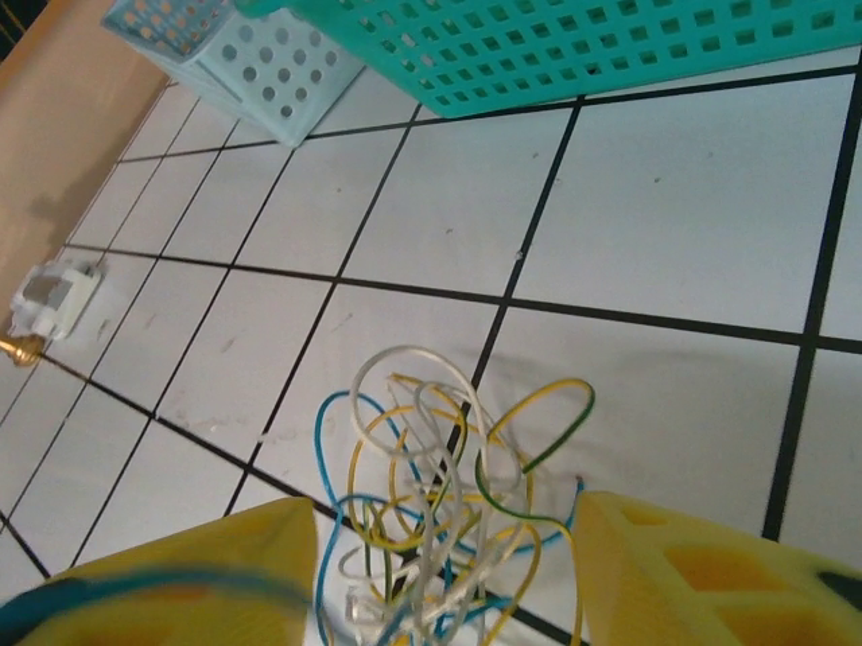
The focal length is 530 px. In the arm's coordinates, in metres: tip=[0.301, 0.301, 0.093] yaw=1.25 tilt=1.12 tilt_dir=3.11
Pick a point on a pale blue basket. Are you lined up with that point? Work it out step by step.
Pale blue basket: pixel (271, 70)
Going straight down, the gripper lands at: (587, 581)
Gap right in the picture ≈ -0.122 m
Gap up in the picture ≈ 0.277 m
Picture right, in the arm's axes = (cos(yaw), sin(yaw)) = (cos(1.25), sin(1.25)) = (0.315, 0.949)
Picture up, in the arm's axes = (-sin(yaw), cos(yaw)) = (-0.949, 0.315)
Move = gap right * picture right + gap up * picture up = -0.122 * (0.315, 0.949) + 0.277 * (-0.949, 0.315) = (-0.301, -0.029) m
Goal = tip + move = (0.301, 0.301) + (-0.301, -0.029) = (0.000, 0.272) m
Distance to move = sqrt((-0.301)^2 + (-0.029)^2) = 0.302 m
Lined up (within 0.02 m)? 0.302 >= 0.02, so no
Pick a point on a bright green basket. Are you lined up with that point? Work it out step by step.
Bright green basket: pixel (472, 57)
Going straight down, the gripper lands at: (587, 581)
Gap right in the picture ≈ 0.001 m
Gap up in the picture ≈ 0.190 m
Picture right, in the arm's axes = (cos(yaw), sin(yaw)) = (cos(1.25), sin(1.25)) = (0.315, 0.949)
Picture up, in the arm's axes = (-sin(yaw), cos(yaw)) = (-0.949, 0.315)
Move = gap right * picture right + gap up * picture up = 0.001 * (0.315, 0.949) + 0.190 * (-0.949, 0.315) = (-0.180, 0.061) m
Goal = tip + move = (0.301, 0.301) + (-0.180, 0.061) = (0.121, 0.362) m
Distance to move = sqrt((-0.180)^2 + 0.061^2) = 0.190 m
Lined up (within 0.02 m)? 0.190 >= 0.02, so no
